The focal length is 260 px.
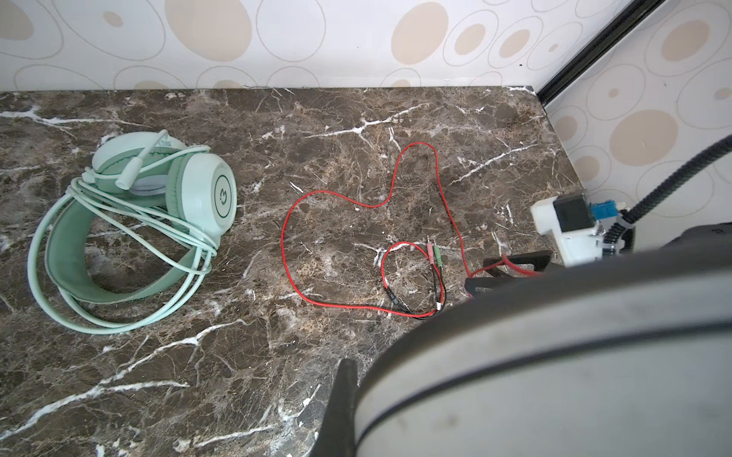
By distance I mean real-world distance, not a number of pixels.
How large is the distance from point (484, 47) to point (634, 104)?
13.42 inches

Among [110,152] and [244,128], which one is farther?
[244,128]

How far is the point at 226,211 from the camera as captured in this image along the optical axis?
0.342 meters

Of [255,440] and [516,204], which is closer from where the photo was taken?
[255,440]

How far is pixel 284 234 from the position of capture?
15.22 inches

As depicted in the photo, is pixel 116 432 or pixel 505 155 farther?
pixel 505 155

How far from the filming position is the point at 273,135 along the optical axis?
43.3cm

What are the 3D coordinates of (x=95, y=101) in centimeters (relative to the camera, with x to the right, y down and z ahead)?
(-39.7, -17.7, 37.9)

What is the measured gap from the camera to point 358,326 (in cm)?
37.1

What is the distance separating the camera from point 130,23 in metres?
0.333

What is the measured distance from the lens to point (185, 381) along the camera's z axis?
1.002ft

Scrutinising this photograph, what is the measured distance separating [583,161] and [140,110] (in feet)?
3.042

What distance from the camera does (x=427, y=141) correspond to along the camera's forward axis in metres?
0.513

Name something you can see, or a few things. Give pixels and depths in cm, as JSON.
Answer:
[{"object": "green headphones", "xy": [198, 194], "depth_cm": 28.4}]

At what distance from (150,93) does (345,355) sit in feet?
1.579

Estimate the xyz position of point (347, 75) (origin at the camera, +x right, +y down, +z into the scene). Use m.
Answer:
(-0.030, -0.275, 0.490)

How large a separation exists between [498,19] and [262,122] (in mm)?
459

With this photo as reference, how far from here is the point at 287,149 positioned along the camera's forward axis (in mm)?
432
